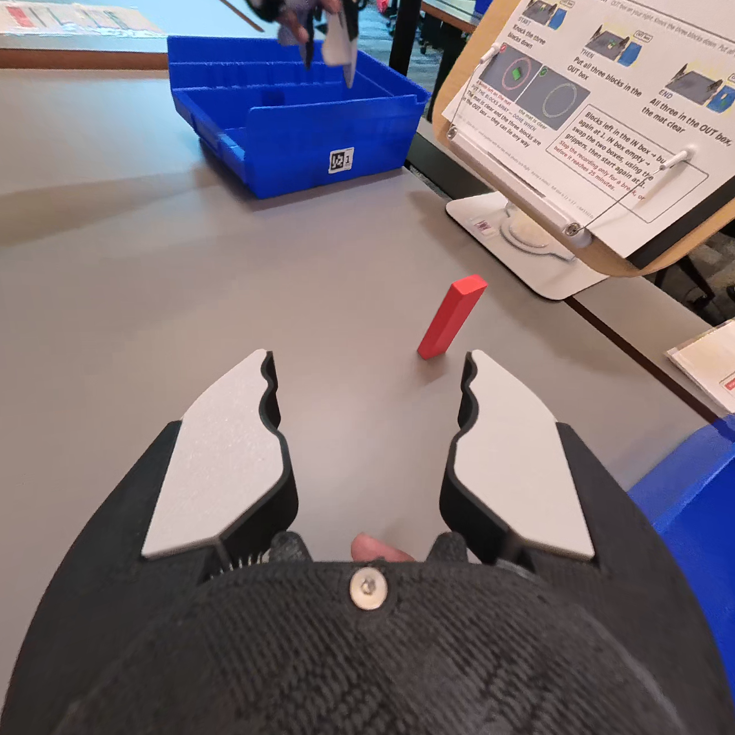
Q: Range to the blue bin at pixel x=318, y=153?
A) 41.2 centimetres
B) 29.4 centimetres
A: A
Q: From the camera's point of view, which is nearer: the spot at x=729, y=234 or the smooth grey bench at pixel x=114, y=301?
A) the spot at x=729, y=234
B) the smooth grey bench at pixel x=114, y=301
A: B
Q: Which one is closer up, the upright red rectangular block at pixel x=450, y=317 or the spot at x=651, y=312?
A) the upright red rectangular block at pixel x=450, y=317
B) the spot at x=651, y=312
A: A
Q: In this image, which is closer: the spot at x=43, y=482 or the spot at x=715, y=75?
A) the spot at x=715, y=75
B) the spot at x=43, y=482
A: B
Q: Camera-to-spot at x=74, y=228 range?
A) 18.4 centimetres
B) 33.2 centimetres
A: B
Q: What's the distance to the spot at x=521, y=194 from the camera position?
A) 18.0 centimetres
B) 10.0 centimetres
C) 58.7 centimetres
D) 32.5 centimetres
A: D
